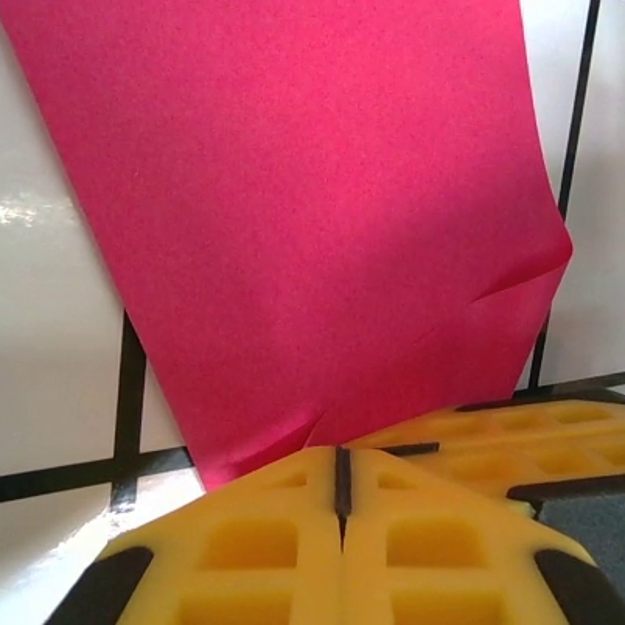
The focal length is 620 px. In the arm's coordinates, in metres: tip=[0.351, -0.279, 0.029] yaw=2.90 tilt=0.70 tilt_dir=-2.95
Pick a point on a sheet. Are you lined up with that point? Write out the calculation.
Sheet: at (293, 160)
Going straight down, the gripper lands at: (282, 436)
Gap right in the picture ~ 0.004 m
Gap up in the picture ~ 0.047 m
Picture right, in the arm's axes = (cos(yaw), sin(yaw)) = (cos(2.90), sin(2.90)) = (-0.971, 0.239)
Picture up, in the arm's axes = (-sin(yaw), cos(yaw)) = (-0.239, -0.971)
Move = gap right * picture right + gap up * picture up = 0.004 * (-0.971, 0.239) + 0.047 * (-0.239, -0.971) = (-0.015, -0.045) m
Target = tip + move = (0.351, -0.279) + (-0.015, -0.045) = (0.336, -0.324) m
Distance to move = sqrt((-0.015)**2 + (-0.045)**2) = 0.047 m
Lined up (within 0.02 m)? 0.047 >= 0.02, so no
